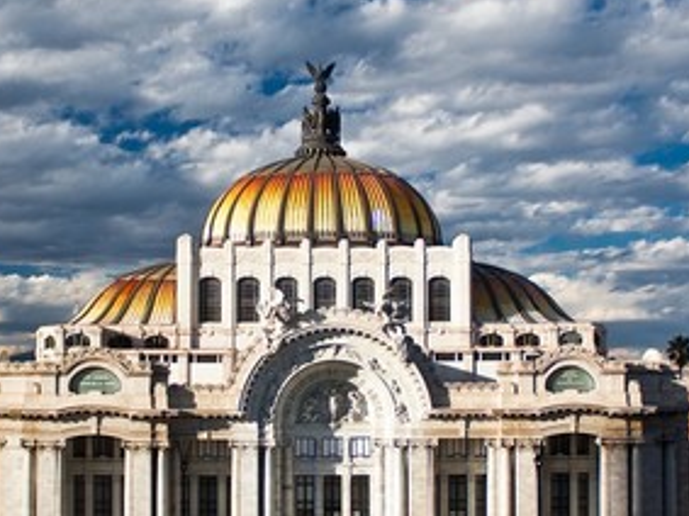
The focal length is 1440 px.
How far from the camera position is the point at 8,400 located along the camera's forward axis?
74584mm

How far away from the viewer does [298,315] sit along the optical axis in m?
72.6

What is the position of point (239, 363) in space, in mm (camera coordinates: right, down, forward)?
(-5282, 5370, 72548)

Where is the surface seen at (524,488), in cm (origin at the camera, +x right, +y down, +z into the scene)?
(911, 1166, 7287)

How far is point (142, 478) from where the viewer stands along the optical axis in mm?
72081

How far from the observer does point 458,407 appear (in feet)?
240

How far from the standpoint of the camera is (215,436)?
7285 cm

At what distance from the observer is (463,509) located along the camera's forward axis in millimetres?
73929

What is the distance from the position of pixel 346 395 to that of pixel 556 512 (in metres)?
12.4

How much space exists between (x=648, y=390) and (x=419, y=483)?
14.0 meters

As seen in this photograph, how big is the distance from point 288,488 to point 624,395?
17771mm

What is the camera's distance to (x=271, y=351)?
71.8 m

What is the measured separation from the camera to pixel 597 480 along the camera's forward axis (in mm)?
74430

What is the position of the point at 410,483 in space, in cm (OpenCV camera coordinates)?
(331, 1138, 7253)

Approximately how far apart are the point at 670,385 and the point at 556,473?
30.3 feet

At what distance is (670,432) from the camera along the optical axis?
255ft

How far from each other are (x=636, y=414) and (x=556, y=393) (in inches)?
164

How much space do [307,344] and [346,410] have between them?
424 cm
